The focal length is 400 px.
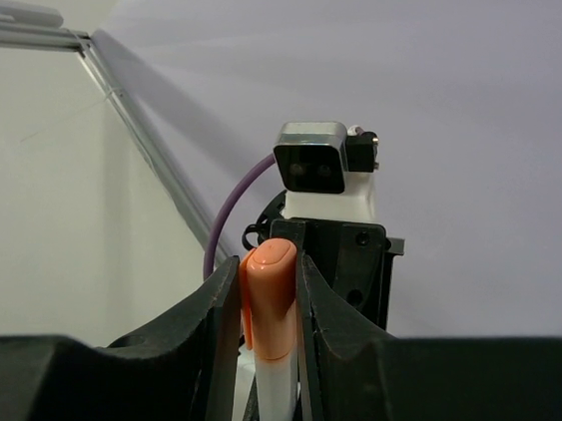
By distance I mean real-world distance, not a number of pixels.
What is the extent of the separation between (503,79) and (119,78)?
670 mm

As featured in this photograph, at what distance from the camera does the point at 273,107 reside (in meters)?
0.67

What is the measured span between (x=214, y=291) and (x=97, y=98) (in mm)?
783

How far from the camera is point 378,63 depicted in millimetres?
585

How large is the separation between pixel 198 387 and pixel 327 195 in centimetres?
18.9

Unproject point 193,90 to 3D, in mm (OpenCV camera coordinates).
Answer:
(-160, -219, 720)

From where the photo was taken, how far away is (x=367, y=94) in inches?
23.85

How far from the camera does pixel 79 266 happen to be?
983 millimetres

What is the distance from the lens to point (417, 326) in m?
0.71

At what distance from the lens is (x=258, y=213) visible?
0.71m

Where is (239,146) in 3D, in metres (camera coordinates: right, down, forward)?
(-0.077, -0.118, 0.724)

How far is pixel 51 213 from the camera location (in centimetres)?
93.1

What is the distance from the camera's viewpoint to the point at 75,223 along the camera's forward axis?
0.93 meters

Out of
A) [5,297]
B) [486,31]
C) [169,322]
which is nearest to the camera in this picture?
[169,322]

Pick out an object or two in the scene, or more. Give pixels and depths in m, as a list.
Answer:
- orange cap (270, 291): 0.128 m

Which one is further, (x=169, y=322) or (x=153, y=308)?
(x=153, y=308)

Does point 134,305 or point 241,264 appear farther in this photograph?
point 134,305

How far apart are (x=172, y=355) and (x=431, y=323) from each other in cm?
72.1
